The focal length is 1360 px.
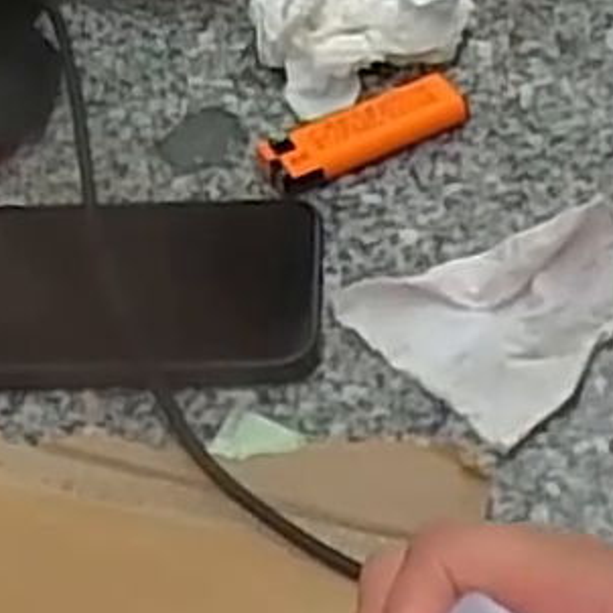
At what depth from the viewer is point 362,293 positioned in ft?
1.530

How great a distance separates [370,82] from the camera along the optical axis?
0.548 metres

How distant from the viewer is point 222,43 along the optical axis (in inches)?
22.77

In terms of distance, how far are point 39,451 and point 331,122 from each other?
0.167 meters

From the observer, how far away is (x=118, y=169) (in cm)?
53.2

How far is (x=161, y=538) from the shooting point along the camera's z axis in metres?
0.410

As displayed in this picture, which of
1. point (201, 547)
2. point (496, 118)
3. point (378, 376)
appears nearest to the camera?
point (201, 547)

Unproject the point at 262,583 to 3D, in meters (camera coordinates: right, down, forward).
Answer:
(-0.013, 0.080, 0.394)

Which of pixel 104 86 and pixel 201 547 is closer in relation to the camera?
pixel 201 547

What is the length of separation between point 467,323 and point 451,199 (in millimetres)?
66

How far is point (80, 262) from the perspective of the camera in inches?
18.90

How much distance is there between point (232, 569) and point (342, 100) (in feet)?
0.707

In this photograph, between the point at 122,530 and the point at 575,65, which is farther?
the point at 575,65

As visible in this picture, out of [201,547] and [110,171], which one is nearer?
[201,547]

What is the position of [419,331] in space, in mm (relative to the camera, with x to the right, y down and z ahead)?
(38, 8, 456)

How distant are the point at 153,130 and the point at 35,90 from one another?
0.178ft

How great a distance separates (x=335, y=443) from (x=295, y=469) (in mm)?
16

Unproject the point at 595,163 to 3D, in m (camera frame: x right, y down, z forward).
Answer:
(0.109, -0.054, 0.511)

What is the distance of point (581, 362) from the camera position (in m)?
0.444

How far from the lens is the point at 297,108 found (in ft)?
1.786

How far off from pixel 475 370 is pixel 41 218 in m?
0.168

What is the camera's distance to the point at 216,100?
0.556 metres

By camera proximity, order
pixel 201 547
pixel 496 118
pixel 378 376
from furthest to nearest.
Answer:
pixel 496 118, pixel 378 376, pixel 201 547
